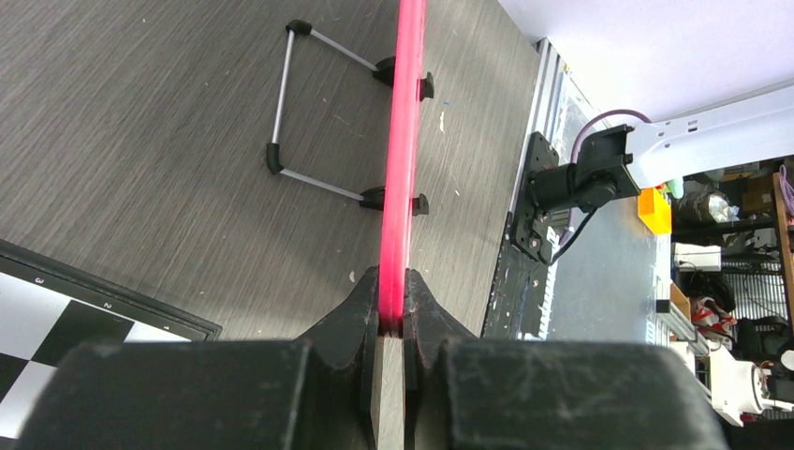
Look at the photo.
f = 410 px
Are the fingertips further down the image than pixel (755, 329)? No
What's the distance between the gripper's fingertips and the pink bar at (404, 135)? Approximately 63 mm
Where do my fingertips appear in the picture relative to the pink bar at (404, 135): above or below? Below
